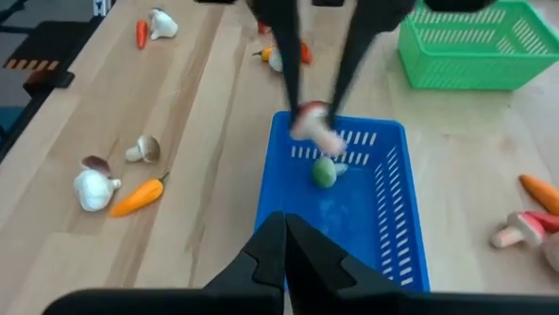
(1) To swap the mushroom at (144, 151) and the orange carrot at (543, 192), which way should someone at the camera slide the orange carrot, right or left?
Solution: left
(2) Would a small rightward shift of the gripper, as seen by the wrist camera, take it away from or toward the orange carrot?
Solution: toward
(3) If the camera pans left, does the mushroom leave the frame later or earlier than whatever is at the centre right now?
Solution: later
